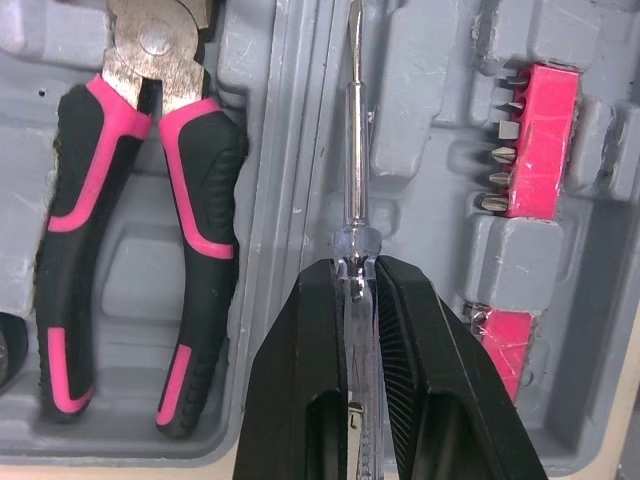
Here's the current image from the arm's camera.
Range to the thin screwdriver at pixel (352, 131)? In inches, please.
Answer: Around 4 in
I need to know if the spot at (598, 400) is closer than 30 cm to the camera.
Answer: Yes
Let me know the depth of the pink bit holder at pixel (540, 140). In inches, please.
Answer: Around 4 in
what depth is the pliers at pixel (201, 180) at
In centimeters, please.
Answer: Around 10 cm
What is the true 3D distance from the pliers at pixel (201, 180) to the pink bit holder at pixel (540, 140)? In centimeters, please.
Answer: Around 9 cm
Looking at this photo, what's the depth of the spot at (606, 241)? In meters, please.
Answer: Around 0.13 m
